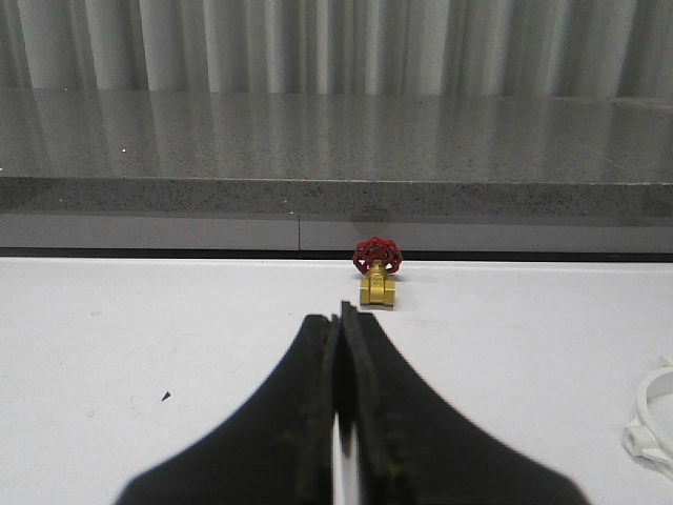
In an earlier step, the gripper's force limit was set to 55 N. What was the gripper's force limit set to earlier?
55 N
Along the viewing direction, how far away is the clamp at (651, 424), in millimetres? Leave out the unit.
336
the depth at pixel (100, 278), in millimetres? Leave out the unit.
553
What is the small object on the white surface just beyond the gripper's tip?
A valve with a red round handle
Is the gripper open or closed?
Closed
How far off is the clamp at (651, 424) from pixel (322, 44), in millimetres? Leave out the unit.
866
does pixel (322, 44) sit further than 1300 millimeters away from the lens
Return a boolean.
False
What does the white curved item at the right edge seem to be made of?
Plastic
